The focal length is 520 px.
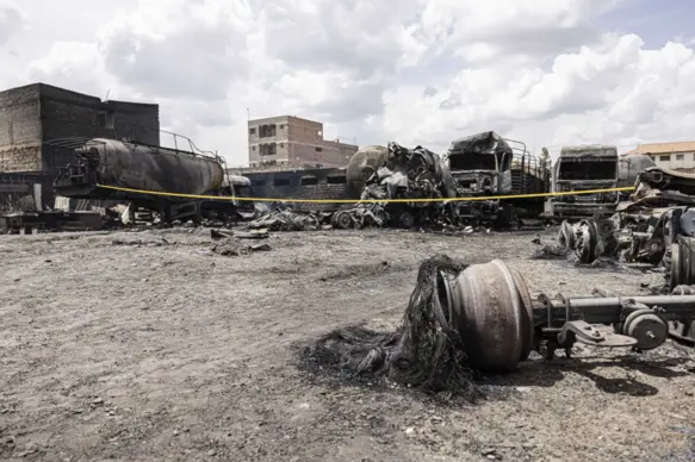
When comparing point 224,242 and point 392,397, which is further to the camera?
point 224,242

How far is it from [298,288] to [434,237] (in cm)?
888

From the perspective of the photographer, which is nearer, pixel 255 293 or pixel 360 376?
pixel 360 376

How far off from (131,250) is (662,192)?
10132 mm

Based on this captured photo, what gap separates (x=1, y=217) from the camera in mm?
17406

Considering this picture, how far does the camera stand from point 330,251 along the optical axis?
11612 millimetres

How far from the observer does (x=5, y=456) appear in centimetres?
257

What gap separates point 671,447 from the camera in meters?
2.54

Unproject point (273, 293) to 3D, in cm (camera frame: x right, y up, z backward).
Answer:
(-98, -83, -694)

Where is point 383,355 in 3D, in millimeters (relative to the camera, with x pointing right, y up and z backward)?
(254, -883, -3705)

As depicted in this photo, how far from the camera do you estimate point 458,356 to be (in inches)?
129

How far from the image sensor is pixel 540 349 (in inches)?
155

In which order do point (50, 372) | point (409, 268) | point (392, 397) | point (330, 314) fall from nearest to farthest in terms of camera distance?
point (392, 397), point (50, 372), point (330, 314), point (409, 268)

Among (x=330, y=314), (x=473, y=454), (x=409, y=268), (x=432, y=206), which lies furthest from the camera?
(x=432, y=206)

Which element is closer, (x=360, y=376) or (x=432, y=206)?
(x=360, y=376)

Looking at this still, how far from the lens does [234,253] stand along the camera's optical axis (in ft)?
35.2

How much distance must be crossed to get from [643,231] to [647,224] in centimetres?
29

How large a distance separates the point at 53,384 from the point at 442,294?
2.74m

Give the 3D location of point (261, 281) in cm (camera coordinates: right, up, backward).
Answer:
(-128, -76, -784)

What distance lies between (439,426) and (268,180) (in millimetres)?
31727

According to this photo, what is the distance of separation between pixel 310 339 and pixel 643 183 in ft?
24.4

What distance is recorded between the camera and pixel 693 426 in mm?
2766

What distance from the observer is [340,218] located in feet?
61.6
